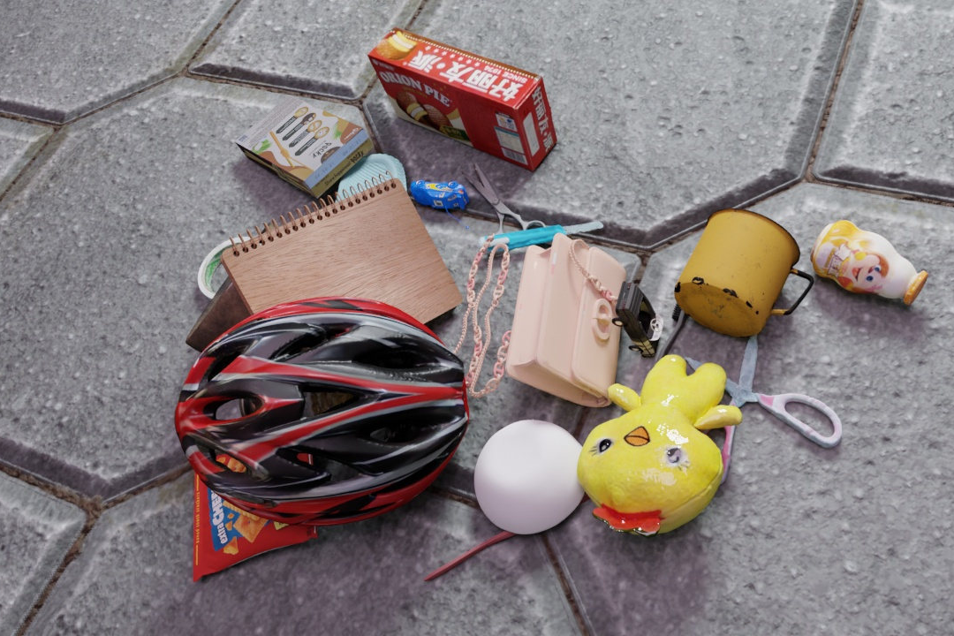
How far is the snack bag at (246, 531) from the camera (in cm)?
83.1
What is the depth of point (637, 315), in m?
0.80
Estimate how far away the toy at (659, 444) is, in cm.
75.1
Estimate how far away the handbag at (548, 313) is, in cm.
87.4
